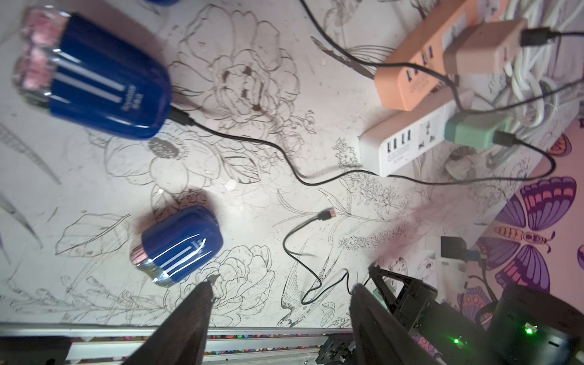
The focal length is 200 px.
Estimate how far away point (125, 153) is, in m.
0.162
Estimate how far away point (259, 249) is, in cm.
25.6
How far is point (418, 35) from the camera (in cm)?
21.4
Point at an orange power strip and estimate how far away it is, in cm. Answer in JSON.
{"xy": [404, 85], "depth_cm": 20.9}
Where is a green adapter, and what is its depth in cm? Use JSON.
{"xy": [469, 130], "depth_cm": 23.9}
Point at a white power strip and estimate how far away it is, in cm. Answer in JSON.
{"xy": [398, 140], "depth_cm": 23.7}
